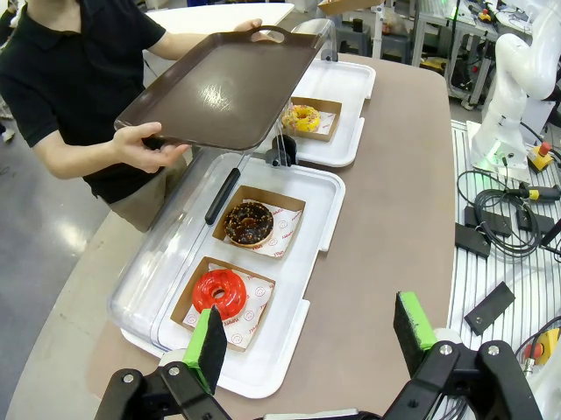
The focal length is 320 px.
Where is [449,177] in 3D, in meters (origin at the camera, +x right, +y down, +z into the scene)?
(0.393, -0.087, 0.664)

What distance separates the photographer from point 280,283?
21.36 inches

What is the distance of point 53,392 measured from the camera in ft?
3.796

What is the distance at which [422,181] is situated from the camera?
2.170 feet

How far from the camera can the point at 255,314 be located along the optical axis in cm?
51.4

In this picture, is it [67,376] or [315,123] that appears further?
[67,376]

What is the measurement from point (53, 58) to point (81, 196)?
5.586 ft

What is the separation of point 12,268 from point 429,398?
2418mm

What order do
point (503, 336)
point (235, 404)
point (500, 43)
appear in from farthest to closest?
point (500, 43) → point (503, 336) → point (235, 404)

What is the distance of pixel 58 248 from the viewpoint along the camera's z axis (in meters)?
1.655

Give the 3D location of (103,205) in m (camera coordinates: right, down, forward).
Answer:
(-1.119, -0.061, 1.815)

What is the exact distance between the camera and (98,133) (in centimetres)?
61.1

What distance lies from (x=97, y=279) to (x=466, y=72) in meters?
3.127

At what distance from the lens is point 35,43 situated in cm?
41.3

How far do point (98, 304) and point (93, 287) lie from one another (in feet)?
0.381

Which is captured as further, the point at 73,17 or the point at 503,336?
the point at 503,336

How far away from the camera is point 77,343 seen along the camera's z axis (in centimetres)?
131.5
